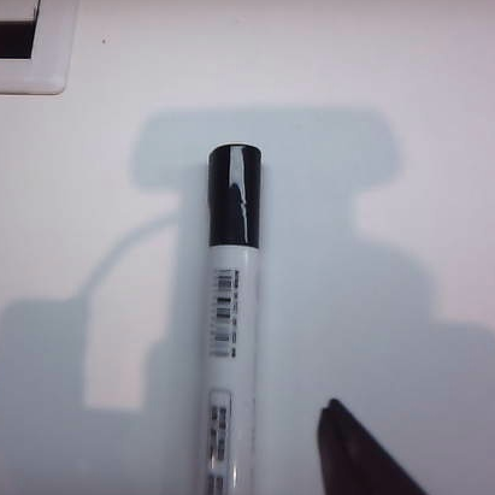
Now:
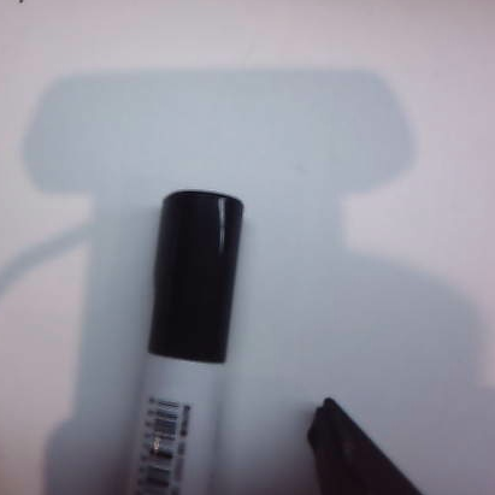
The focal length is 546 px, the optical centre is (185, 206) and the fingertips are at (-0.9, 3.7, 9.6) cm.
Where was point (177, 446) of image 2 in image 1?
[233, 294]
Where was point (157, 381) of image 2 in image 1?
[216, 261]
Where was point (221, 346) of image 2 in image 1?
[254, 238]
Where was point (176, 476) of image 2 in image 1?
[234, 311]
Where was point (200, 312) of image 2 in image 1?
[239, 217]
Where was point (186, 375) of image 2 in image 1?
[234, 254]
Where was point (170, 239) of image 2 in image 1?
[216, 176]
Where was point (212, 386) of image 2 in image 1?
[251, 260]
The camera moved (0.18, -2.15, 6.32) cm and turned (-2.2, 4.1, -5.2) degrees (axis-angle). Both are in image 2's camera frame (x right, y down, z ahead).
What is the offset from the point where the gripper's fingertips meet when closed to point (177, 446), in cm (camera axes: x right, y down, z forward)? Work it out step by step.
In image 1: (233, 294)
Lens distortion: small
With the camera's turn undone = (233, 294) rotated by (2.2, -4.1, 5.2) degrees = (187, 275)
Disparity in y = 275 - 446 = -171 px
Pixels from centre = 275 - 206 = 69 px
Depth = (focal length * move down - pixels from centre * move ahead) / disparity = (546 * (-2.15) - 69 * 6.32) / (-171) = (-1173.9 - 436.08) / (-171) = -1609.98 / (-171) = 9.4 cm
Right of the camera = (x - centre x) * depth / focal length = (177 - 185) * 9.4 / 546 = -0.1 cm
Down from the camera = (y - centre y) * depth / focal length = (446 - 206) * 9.4 / 546 = 4.1 cm
Offset = (right, down, depth) - fingertips = (-0.1, 4.1, 9.4) - (-0.9, 3.7, 9.6) = (0.8, 0.4, -0.2) cm
Between the fingers? yes
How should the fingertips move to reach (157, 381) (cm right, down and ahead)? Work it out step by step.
In image 1: (216, 261)
Lens distortion: small
With the camera's turn undone = (216, 261) rotated by (2.2, -4.1, 5.2) degrees = (173, 241)
Disparity in y = 241 - 381 = -140 px
Pixels from centre = 241 - 206 = 35 px
Depth = (focal length * move down - pixels from centre * move ahead) / disparity = (546 * (-2.15) - 35 * 6.32) / (-140) = (-1173.9 - 221.2) / (-140) = -1395.1 / (-140) = 10.0 cm
Right of the camera = (x - centre x) * depth / focal length = (157 - 185) * 10.0 / 546 = -0.5 cm
Down from the camera = (y - centre y) * depth / focal length = (381 - 206) * 10.0 / 546 = 3.2 cm
Offset = (right, down, depth) - fingertips = (-0.5, 3.2, 10.0) - (-0.9, 3.7, 9.6) = (0.4, -0.5, 0.4) cm
Between the fingers? maybe
